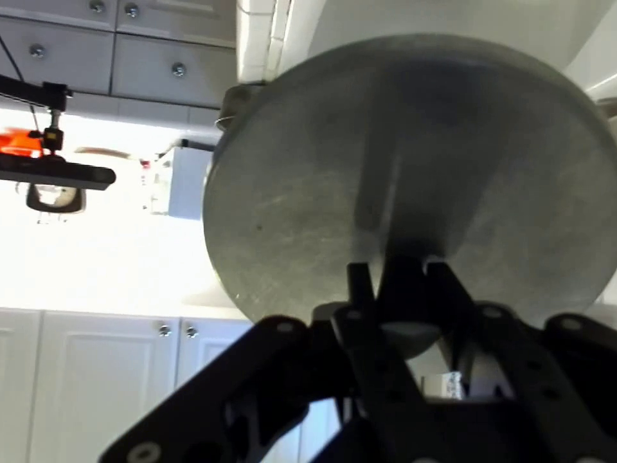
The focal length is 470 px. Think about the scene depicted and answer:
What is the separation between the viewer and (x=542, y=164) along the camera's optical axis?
143mm

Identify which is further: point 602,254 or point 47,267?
point 47,267

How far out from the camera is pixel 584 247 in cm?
15.9

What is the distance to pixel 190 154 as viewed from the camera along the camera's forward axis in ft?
4.313

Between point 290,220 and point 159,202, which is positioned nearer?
point 290,220

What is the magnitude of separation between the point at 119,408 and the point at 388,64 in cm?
193.5

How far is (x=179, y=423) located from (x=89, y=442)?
1972mm

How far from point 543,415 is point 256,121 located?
104mm

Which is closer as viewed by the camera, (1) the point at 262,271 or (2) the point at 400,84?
(2) the point at 400,84

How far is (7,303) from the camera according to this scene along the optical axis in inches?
67.99

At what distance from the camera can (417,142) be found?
141 millimetres

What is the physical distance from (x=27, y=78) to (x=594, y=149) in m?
1.279

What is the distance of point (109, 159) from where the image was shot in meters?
1.594

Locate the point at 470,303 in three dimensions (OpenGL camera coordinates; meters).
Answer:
(0.046, -0.021, -0.133)

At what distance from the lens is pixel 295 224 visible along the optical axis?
0.536ft

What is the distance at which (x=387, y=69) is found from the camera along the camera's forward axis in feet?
0.418

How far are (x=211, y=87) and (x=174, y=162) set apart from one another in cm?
23.2

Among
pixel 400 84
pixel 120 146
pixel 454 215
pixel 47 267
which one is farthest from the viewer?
pixel 47 267

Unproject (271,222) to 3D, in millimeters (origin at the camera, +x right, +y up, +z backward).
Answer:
(-13, 3, -163)

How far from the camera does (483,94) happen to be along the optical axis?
0.130 m

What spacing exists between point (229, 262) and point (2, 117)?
1.272m

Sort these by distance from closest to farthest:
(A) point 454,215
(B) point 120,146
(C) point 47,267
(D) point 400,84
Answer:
(D) point 400,84 < (A) point 454,215 < (B) point 120,146 < (C) point 47,267

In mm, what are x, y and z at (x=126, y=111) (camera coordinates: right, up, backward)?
(-455, 300, -1189)
